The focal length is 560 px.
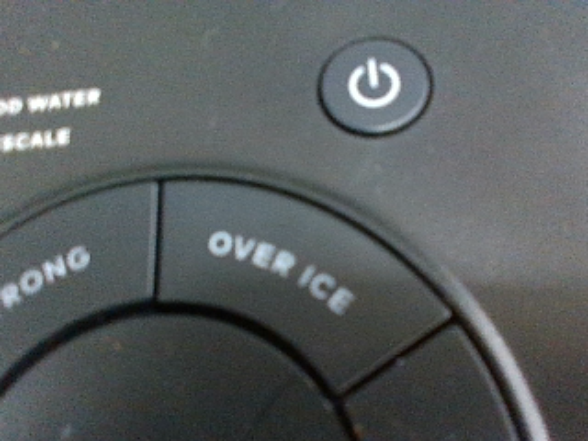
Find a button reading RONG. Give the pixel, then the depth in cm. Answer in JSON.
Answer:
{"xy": [46, 285], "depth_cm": 5.7}

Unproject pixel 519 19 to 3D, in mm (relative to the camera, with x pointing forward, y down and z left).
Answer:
(63, -22, -24)

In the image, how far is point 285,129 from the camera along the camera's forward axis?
0.062m

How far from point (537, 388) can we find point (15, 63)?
68 millimetres

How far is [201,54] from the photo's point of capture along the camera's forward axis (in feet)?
0.217

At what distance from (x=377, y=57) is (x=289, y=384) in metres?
0.037

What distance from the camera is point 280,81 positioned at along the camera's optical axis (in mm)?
64

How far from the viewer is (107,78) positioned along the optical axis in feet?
0.218

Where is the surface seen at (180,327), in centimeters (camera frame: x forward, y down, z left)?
(5.4, 1.0, 1.2)

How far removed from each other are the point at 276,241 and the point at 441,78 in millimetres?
26

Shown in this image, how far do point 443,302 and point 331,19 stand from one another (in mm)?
35

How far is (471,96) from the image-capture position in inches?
2.39

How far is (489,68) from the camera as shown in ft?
0.203

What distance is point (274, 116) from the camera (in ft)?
0.205

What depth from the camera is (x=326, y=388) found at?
51 millimetres
